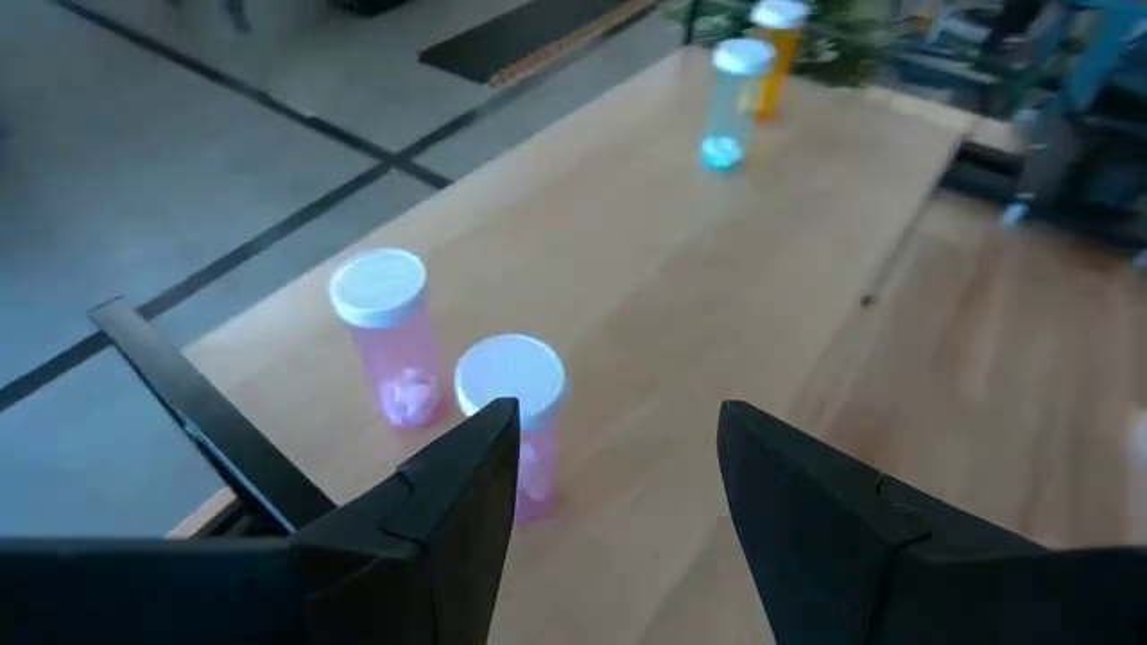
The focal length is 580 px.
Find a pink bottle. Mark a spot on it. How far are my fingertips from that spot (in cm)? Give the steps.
Where the fingertips would meet: pixel (631, 428), depth ≈ 11.0 cm
Pink bottle: pixel (380, 278), depth ≈ 16.3 cm
Ahead = object depth − fingertip depth = 16.3 − 11.0 = 5.3 cm
Right of the fingertips ≈ -6.5 cm
Down from the fingertips ≈ -3.3 cm
Total distance = √(ahead² + right² + down²) = √(5.3² + (-6.5)² + (-3.3)²) = 9.0 cm
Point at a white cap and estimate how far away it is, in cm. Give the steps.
Position in the image: (508, 366)
Opposite edges: (457, 364), (562, 393)
Size in the image = √((562 − 457)² + (393 − 364)²) = 109 px
Actual size ≈ 2.7 cm
Distance = focal length × actual size ÷ size in the image = 580 × 2.7 ÷ 109 = 14.4 cm
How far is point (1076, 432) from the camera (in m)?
0.390
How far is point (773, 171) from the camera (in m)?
0.323
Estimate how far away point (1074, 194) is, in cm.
53.8
